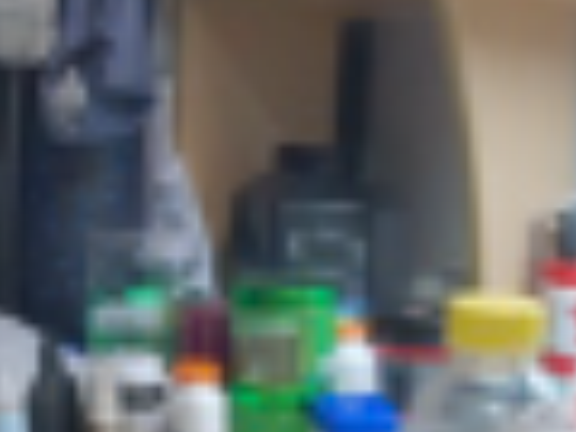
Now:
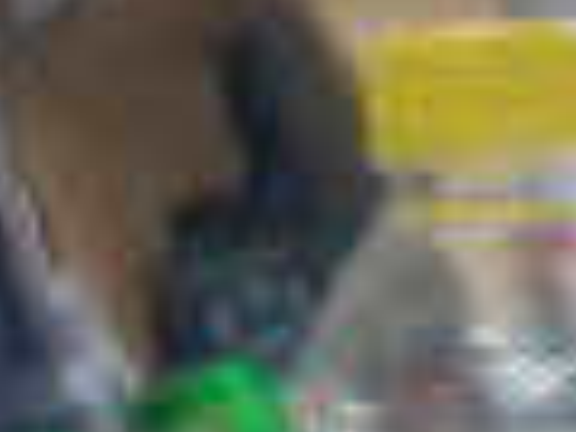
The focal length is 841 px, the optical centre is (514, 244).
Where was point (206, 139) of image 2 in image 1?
[313, 93]
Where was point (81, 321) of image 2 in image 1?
[182, 199]
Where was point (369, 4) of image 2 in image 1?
[495, 71]
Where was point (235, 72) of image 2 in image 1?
[351, 46]
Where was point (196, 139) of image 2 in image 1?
[306, 90]
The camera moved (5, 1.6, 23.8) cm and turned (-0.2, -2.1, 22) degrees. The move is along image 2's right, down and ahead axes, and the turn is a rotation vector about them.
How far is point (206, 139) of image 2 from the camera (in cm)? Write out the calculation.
Match in image 1: (313, 93)
Lens distortion: too large to triangulate
Depth by eye ≈ 89.6 cm
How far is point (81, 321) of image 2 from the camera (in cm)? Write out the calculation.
Match in image 1: (182, 199)
Lens distortion: too large to triangulate
Depth by eye ≈ 69.1 cm
